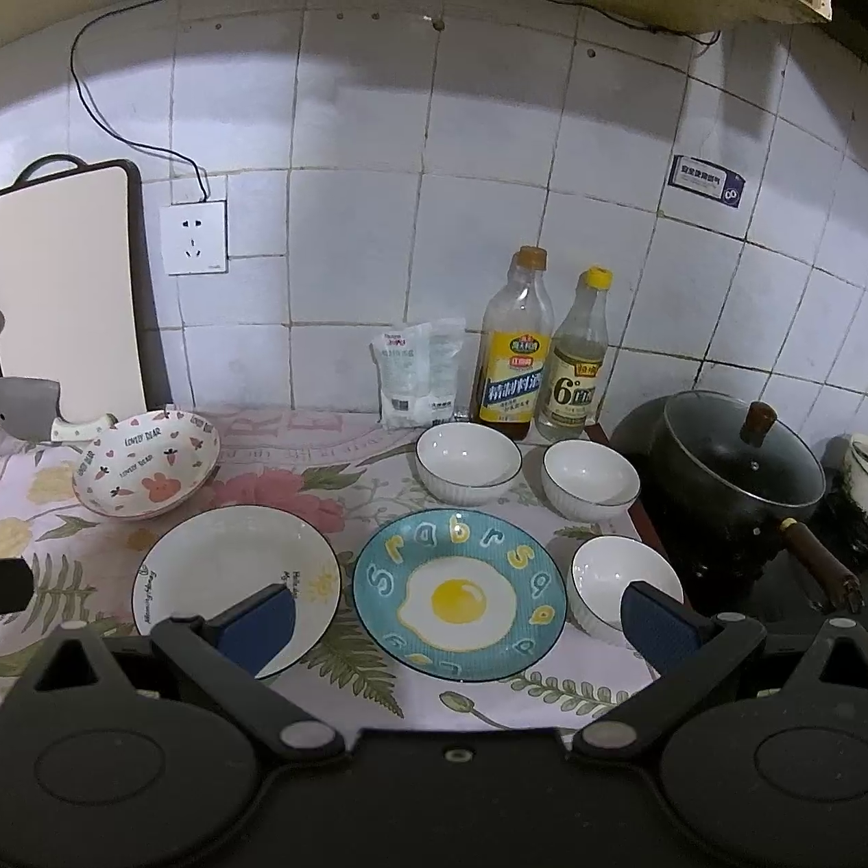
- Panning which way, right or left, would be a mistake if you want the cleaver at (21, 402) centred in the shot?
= right
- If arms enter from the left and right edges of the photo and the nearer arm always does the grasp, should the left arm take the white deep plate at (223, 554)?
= yes
